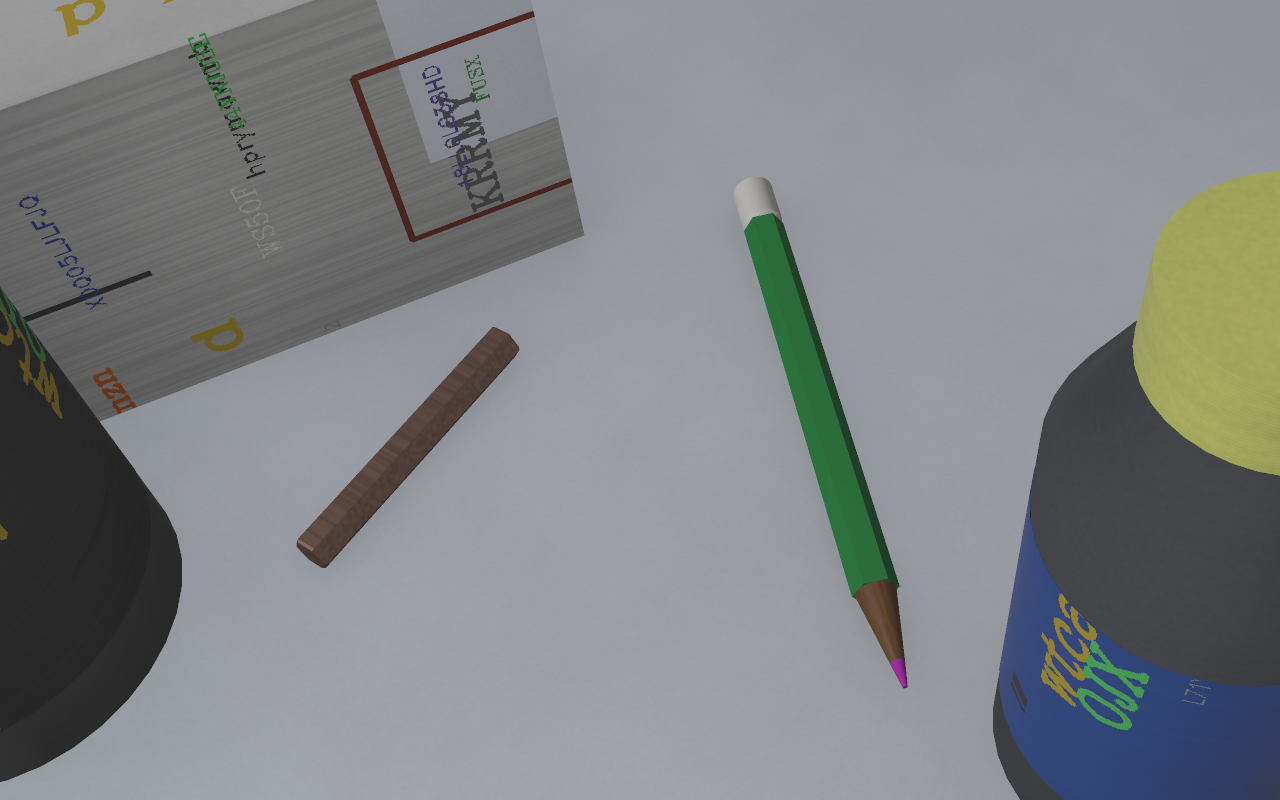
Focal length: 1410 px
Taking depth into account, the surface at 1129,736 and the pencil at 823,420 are 94 millimetres apart.
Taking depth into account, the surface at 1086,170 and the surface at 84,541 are 211 millimetres apart.
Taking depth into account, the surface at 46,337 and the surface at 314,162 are 62 millimetres apart.
